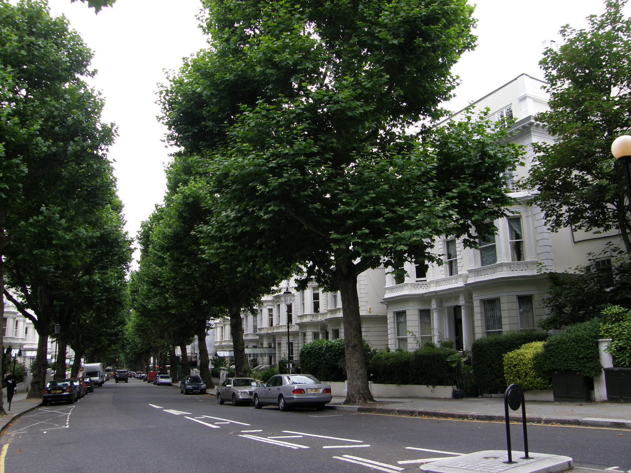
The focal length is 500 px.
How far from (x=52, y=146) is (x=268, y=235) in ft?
32.4

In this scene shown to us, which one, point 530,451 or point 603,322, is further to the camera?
point 603,322

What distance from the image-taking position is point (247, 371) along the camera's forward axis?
104 feet

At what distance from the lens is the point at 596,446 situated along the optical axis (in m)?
8.46

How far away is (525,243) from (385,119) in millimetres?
11395

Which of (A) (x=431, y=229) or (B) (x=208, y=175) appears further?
(B) (x=208, y=175)

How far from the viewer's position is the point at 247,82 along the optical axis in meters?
18.0

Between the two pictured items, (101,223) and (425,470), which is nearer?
(425,470)

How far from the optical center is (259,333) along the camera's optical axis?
2156 inches

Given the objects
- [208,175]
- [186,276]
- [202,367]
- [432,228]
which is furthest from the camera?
[202,367]

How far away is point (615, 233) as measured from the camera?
79.4 ft

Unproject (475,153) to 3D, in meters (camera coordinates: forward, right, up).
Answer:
(16.56, 5.33, 2.78)

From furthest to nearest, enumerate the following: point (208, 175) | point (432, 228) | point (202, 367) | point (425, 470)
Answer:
point (202, 367), point (208, 175), point (432, 228), point (425, 470)

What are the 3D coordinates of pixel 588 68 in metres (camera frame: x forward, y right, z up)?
(19.64, 10.79, 6.65)

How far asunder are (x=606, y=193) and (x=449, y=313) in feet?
44.5

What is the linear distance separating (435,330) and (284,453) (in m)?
21.8

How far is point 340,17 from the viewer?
57.3ft

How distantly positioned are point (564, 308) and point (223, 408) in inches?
590

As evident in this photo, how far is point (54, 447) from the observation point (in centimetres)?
1152

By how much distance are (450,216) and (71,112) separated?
50.8 feet

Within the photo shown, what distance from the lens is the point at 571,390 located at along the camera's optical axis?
15883 mm

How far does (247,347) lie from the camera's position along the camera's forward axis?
59188mm

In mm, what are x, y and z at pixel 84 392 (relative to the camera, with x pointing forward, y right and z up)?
(39125, -18211, -12280)
